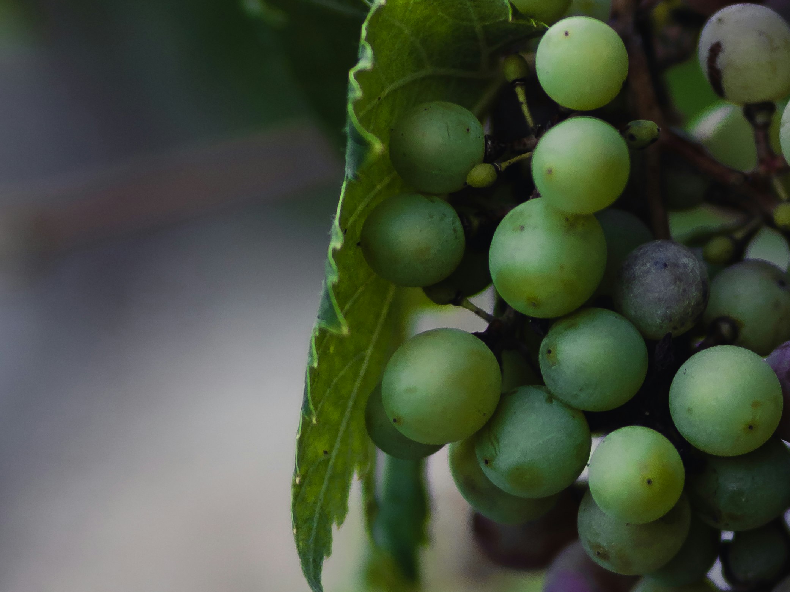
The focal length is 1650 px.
1. The green leaf located at (357, 303) and the grape cluster located at (665, 327): distance?
3.6 cm
2. The surface at (477, 14) and the green grape located at (546, 259): distance?
3.2 cm
3. The surface at (730, 318) and the surface at (747, 39): distance?
3.4 cm
4. depth from camera for the grape cluster
19.2 cm
5. Tell me the distance from the camera to the green grape located at (546, 259).
18.3 cm
